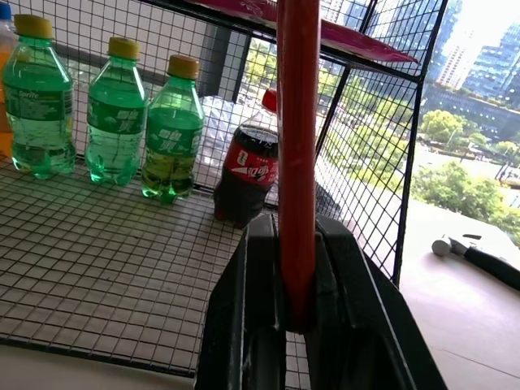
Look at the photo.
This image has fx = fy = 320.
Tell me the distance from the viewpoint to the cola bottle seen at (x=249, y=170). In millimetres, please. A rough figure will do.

The camera sees the cola bottle seen at (x=249, y=170) at a depth of 319 millimeters.

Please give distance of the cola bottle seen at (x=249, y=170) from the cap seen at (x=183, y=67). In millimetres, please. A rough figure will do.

distance from the cola bottle seen at (x=249, y=170) to the cap seen at (x=183, y=67) is roughly 116 millimeters

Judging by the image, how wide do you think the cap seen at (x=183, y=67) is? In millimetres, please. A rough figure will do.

The true width of the cap seen at (x=183, y=67) is 27 millimeters.

